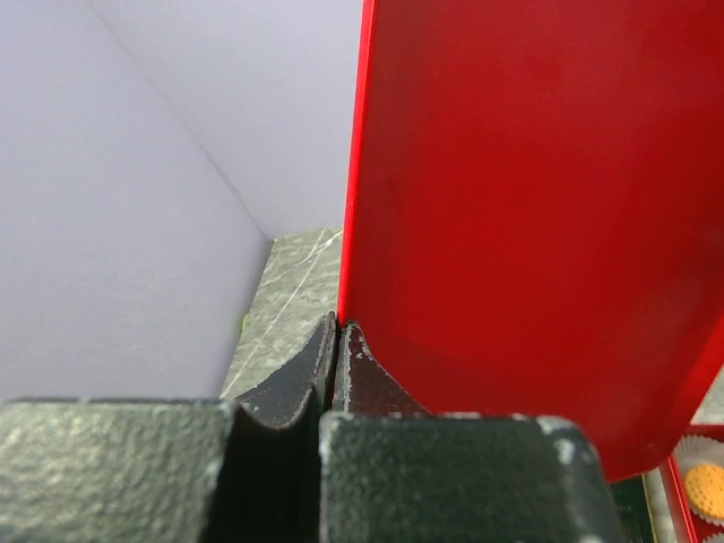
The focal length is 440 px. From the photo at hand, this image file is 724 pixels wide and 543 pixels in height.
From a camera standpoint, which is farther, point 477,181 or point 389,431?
point 477,181

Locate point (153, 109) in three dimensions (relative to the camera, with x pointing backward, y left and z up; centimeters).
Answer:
(-69.8, 33.0, 26.3)

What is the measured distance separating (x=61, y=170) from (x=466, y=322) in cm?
58.0

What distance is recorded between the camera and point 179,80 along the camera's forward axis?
2.273 ft

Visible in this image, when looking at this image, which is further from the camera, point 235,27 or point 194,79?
point 194,79

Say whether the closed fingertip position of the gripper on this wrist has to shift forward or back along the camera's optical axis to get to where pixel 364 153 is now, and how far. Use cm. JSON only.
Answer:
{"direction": "back", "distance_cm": 2.3}

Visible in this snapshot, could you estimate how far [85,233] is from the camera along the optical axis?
566mm

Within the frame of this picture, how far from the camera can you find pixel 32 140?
0.52 metres

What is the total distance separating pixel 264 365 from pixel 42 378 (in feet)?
1.02

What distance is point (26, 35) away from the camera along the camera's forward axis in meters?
0.53

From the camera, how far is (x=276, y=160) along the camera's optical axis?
790 mm

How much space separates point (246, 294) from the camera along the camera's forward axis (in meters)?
0.86

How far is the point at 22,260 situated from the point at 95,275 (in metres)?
0.09

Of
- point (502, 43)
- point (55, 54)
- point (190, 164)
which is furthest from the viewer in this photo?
point (190, 164)

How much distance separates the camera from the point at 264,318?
2.629ft

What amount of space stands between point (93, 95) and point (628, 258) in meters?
0.68

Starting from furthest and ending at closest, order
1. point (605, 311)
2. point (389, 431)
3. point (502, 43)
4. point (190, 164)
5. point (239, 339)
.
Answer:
1. point (239, 339)
2. point (190, 164)
3. point (605, 311)
4. point (502, 43)
5. point (389, 431)

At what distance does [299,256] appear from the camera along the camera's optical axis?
873mm

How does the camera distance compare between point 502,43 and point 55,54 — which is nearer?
point 502,43

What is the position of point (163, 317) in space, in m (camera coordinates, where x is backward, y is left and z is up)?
(-0.667, 0.298, -0.065)

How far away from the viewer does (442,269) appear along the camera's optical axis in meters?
0.15

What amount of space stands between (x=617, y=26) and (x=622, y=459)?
0.747ft

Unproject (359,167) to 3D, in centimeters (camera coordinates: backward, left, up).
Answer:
(-12.7, 0.0, 3.0)

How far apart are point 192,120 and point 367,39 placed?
729mm

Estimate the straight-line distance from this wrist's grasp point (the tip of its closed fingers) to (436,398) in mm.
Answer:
57

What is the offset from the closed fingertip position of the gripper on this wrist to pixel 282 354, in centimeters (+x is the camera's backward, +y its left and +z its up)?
(-58.2, 12.3, -11.5)

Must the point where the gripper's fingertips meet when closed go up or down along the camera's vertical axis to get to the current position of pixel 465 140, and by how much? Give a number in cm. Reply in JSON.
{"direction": "up", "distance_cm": 5.9}
